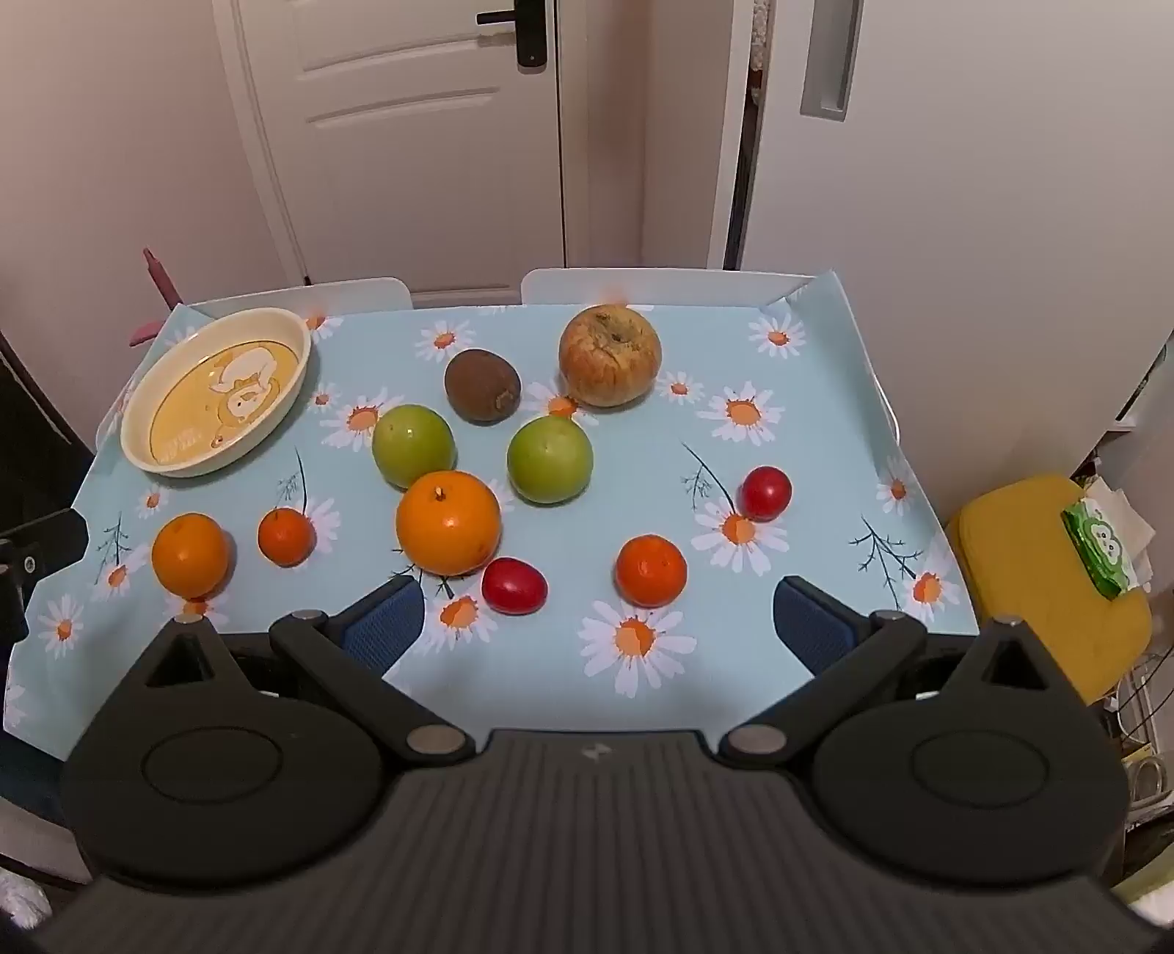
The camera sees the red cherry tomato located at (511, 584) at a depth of 0.284 m.
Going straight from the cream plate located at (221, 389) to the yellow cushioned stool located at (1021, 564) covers 1.075 m.
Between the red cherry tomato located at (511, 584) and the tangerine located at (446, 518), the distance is 0.050 m.
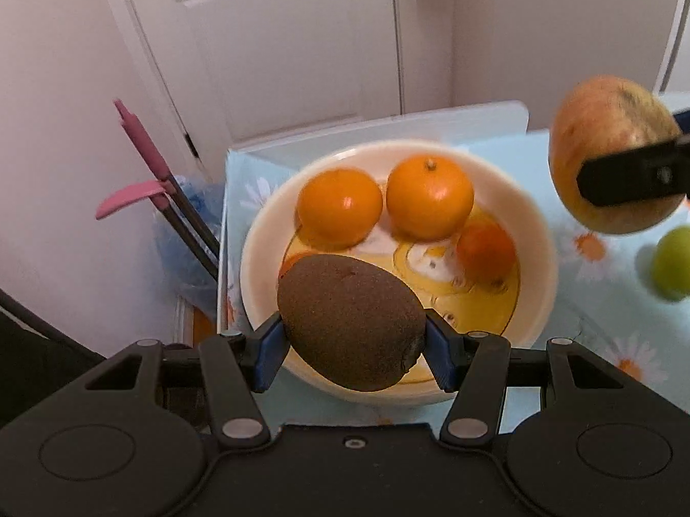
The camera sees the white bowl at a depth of 0.266 m.
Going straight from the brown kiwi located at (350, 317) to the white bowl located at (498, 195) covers 0.182 m.
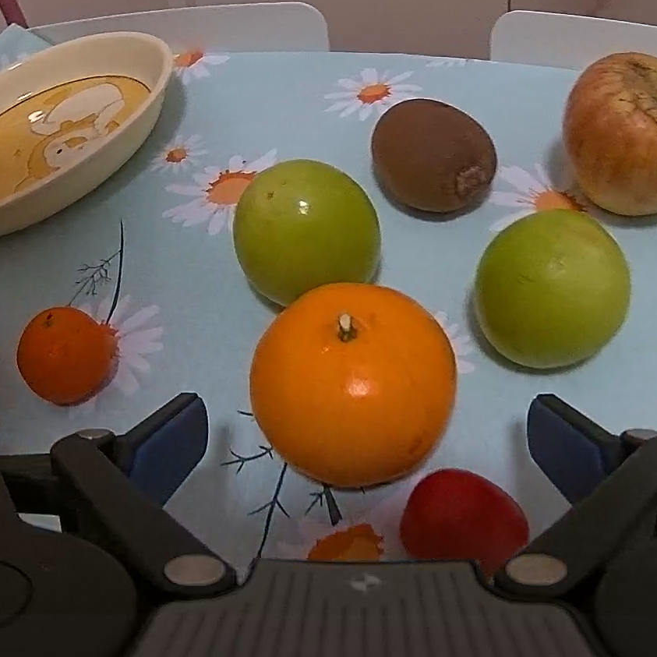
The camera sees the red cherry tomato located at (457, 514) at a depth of 0.141 m.
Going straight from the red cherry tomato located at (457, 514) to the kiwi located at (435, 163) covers 0.141 m.
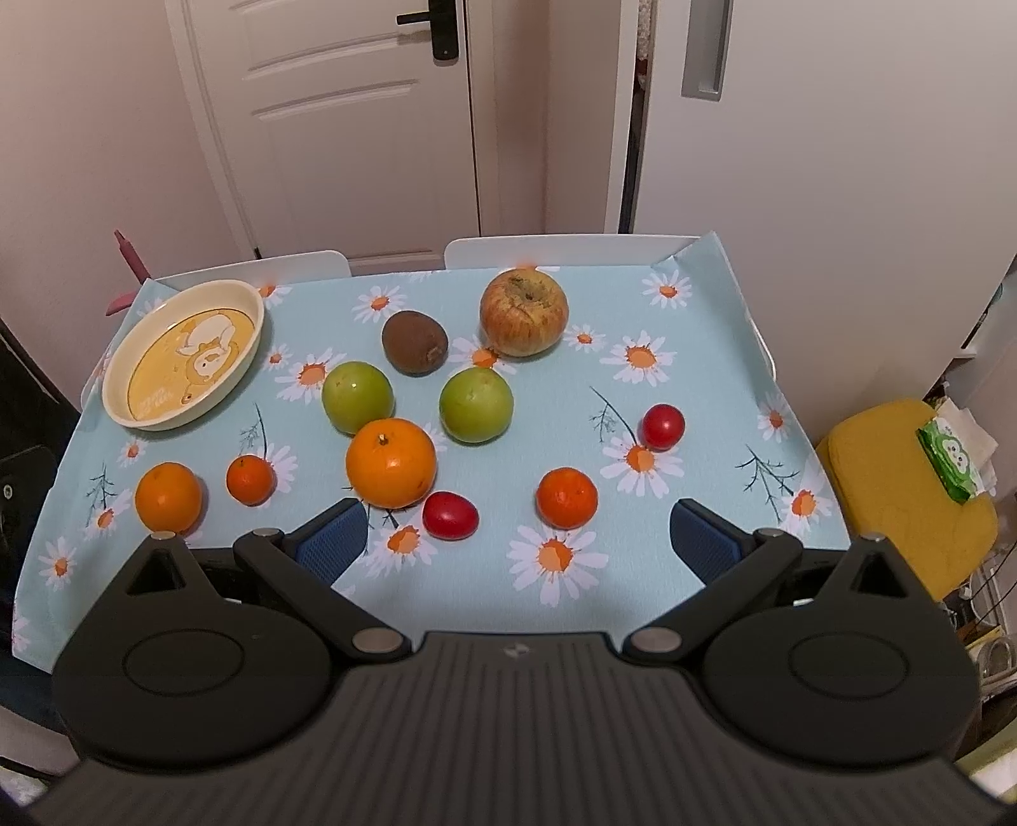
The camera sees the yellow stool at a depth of 0.659 m.
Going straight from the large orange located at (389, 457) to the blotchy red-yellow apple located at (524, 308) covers 0.153 m.
